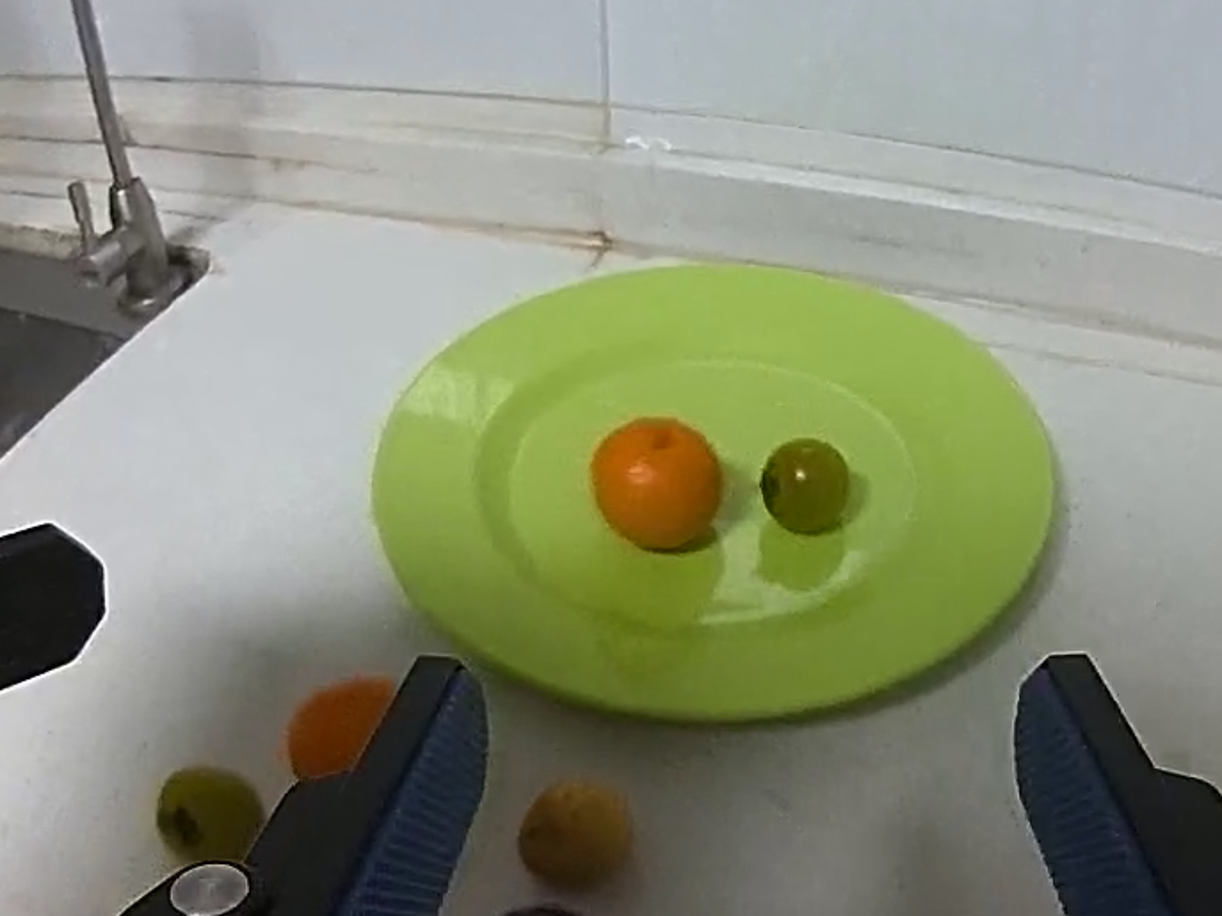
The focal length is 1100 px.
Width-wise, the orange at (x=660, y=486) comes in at 4 cm.
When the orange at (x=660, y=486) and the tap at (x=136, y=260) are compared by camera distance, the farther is the tap.
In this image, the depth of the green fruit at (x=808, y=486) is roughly 32 cm.
